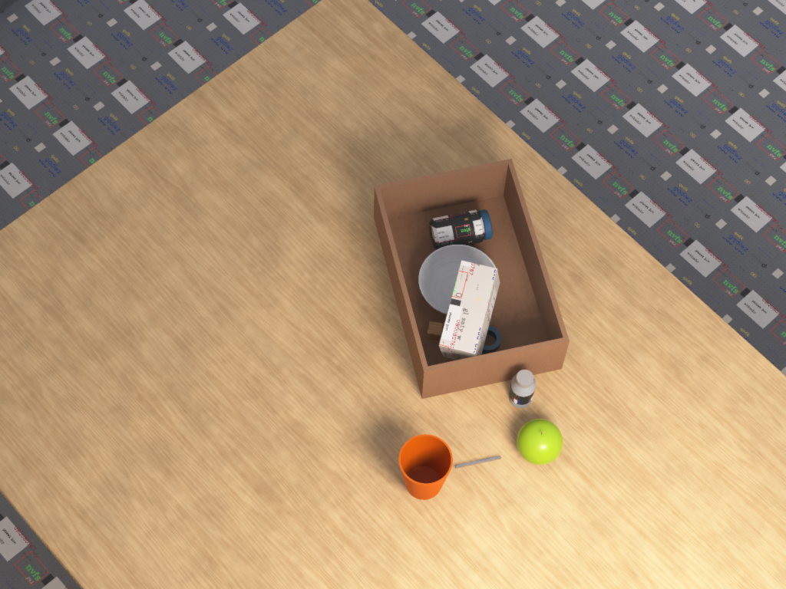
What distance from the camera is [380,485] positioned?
8.739 feet

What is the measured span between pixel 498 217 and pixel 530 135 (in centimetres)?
99.6

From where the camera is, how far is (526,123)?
12.700ft

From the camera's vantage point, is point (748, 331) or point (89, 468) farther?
point (748, 331)

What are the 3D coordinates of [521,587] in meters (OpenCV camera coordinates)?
(0.217, 0.495, 2.586)

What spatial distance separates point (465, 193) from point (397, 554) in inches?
27.54

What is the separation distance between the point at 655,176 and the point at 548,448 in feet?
4.46

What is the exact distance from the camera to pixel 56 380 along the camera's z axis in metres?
2.74

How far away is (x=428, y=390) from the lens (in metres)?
2.71

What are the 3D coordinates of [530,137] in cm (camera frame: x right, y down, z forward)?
(34.4, -39.4, 385.2)

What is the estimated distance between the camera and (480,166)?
9.236 ft

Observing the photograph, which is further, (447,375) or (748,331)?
(748,331)

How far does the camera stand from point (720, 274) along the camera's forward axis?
3.69m

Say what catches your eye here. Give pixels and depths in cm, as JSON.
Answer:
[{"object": "cup", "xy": [425, 465], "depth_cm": 267.3}, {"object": "bottle", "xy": [522, 389], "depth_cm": 267.1}]

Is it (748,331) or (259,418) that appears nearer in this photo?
(259,418)

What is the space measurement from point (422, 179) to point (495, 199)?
18.6 cm

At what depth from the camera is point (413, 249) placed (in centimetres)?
286.9

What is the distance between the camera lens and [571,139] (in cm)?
385.1
